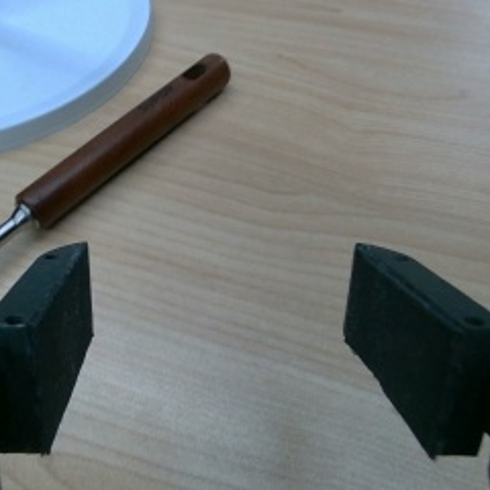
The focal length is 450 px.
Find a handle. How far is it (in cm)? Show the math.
Position in the image: (123, 141)
Opposite edges: (115, 122), (140, 154)
Apparent size = √((140 − 115)² + (154 − 122)²) = 41 px
Actual size ≈ 1.8 cm
Distance from the camera = focal length × actual size ÷ apparent size = 450 × 1.8 ÷ 41 = 19.8 cm
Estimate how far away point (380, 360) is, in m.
0.089
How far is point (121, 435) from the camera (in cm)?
13.9
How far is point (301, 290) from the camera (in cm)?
16.5
